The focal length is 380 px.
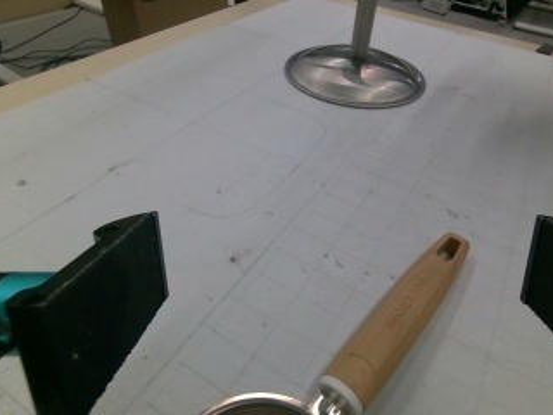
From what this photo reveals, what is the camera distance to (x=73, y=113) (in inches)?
12.53

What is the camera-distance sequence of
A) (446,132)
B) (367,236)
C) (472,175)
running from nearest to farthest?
(367,236), (472,175), (446,132)

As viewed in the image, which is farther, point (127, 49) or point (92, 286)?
point (127, 49)

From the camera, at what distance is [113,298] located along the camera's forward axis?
7.4 cm

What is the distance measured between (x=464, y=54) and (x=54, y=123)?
1.483 ft

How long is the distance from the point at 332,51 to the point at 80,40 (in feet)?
6.53

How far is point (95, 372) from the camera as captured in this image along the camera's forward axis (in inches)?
2.67

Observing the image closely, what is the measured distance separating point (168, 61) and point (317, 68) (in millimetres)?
154

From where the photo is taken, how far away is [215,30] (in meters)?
0.47

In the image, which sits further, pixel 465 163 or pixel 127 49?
pixel 127 49

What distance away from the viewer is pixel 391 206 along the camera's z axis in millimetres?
246

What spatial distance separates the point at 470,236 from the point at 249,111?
0.20 m

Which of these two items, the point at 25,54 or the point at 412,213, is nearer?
the point at 412,213

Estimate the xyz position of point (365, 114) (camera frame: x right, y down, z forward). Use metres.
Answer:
(0.081, -0.083, 0.332)

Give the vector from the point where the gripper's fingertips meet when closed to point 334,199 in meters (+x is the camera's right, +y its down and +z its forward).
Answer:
(0.021, -0.013, 0.138)

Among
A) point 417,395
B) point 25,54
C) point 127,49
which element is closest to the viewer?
point 417,395

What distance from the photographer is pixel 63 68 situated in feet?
1.24

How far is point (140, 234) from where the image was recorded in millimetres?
84

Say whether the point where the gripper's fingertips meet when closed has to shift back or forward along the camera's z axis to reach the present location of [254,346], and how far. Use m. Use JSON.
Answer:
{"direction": "forward", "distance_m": 0.063}

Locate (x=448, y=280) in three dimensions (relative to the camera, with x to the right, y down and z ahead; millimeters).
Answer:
(90, 38, 188)

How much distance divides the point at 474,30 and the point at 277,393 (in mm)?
620

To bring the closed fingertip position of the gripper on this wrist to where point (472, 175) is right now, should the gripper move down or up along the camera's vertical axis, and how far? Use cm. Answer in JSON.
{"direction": "up", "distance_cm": 3.2}

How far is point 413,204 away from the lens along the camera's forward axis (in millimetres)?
248

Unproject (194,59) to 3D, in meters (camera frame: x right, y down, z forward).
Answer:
(-0.086, -0.156, 0.404)

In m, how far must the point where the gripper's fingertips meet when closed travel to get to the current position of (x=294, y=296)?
0.09

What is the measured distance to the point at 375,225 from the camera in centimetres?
23.3

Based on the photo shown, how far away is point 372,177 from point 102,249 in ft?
0.73
